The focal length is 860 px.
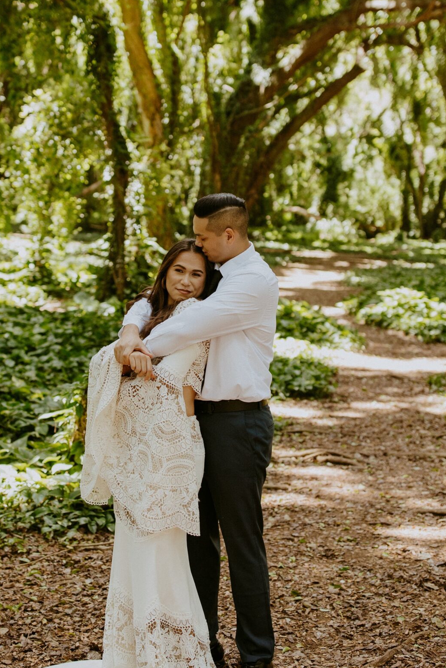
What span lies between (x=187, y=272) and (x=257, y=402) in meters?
0.62

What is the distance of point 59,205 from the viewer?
1281cm

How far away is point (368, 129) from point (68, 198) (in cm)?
2005

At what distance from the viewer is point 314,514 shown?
594cm

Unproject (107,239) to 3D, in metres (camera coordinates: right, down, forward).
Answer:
(-1.58, -1.30, 11.62)

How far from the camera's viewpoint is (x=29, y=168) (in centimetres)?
1245

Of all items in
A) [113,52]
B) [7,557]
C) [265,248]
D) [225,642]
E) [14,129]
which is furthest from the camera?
[265,248]

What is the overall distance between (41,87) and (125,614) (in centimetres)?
938

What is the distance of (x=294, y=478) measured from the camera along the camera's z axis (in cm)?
662

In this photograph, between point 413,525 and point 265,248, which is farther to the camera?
point 265,248

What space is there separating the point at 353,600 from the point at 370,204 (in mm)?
33743

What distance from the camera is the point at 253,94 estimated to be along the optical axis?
640 inches

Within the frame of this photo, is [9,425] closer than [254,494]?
No

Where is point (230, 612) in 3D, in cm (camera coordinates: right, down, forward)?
(3, 143, 455)

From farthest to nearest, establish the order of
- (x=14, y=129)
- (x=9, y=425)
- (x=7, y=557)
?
(x=14, y=129) > (x=9, y=425) > (x=7, y=557)

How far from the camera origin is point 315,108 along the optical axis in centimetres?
1810

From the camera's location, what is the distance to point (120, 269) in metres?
11.4

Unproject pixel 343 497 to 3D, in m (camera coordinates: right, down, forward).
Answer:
(0.85, 1.16, 6.24)

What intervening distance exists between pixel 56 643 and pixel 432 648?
1.73 meters

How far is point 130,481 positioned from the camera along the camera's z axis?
11.5 ft

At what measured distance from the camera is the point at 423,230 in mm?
32787

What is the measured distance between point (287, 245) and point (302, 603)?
20.3 meters

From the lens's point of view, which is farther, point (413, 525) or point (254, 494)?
point (413, 525)
